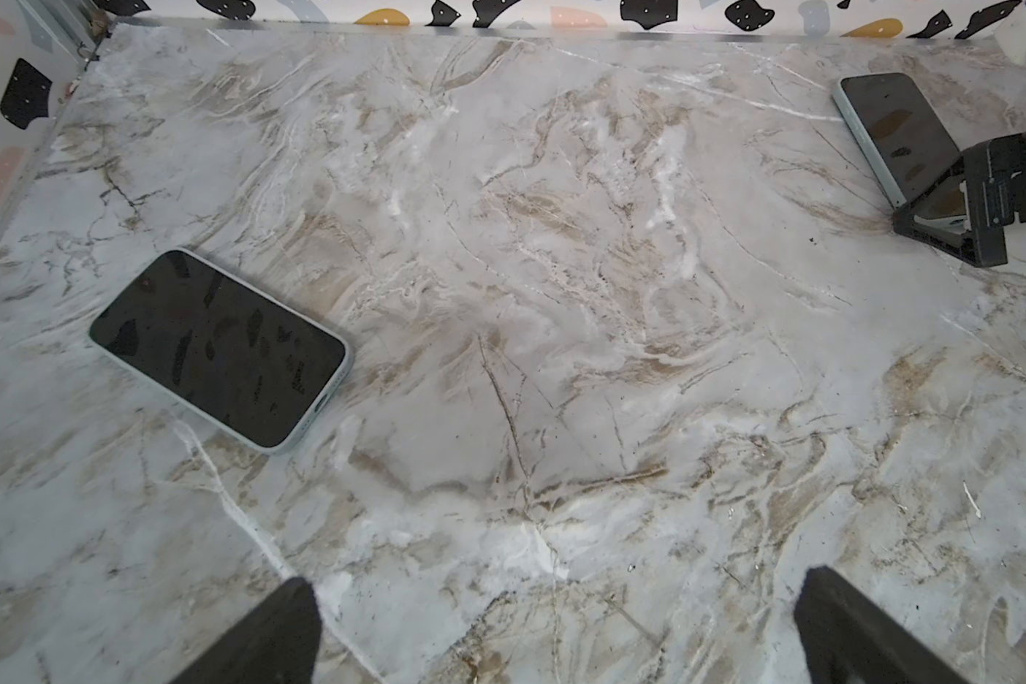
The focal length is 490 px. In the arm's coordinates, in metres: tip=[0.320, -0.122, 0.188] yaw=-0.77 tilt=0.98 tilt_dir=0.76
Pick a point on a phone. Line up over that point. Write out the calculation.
Phone: pixel (237, 354)
Spot straight below the gripper: (531, 621)
Error right in the image ~ -0.179 m
Error up in the image ~ 0.131 m
Image right, in the arm's axes = (cos(yaw), sin(yaw)) = (cos(-0.77), sin(-0.77)) = (0.718, -0.696)
Image up, in the arm's axes = (-sin(yaw), cos(yaw)) = (0.696, 0.718)
Move = error right * image right + error up * image up = -0.179 * (0.718, -0.696) + 0.131 * (0.696, 0.718) = (-0.037, 0.219) m
New position = tip + move = (0.320, -0.122) + (-0.037, 0.219) = (0.283, 0.097) m
Distance to move = sqrt((-0.037)**2 + 0.219**2) = 0.222 m
Already lined up (within 0.02 m)? 0.222 >= 0.02, so no
